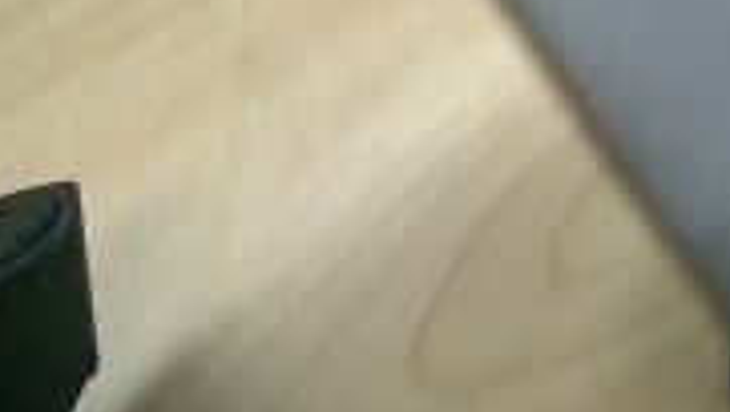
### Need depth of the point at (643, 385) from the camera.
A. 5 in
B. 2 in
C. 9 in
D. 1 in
A. 5 in

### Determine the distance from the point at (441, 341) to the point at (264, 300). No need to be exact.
1 in

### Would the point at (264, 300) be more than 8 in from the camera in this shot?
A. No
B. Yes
A. No

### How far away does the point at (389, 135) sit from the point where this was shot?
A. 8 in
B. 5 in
B. 5 in

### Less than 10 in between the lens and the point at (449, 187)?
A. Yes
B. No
A. Yes

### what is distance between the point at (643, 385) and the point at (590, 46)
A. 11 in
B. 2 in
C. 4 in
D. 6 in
B. 2 in

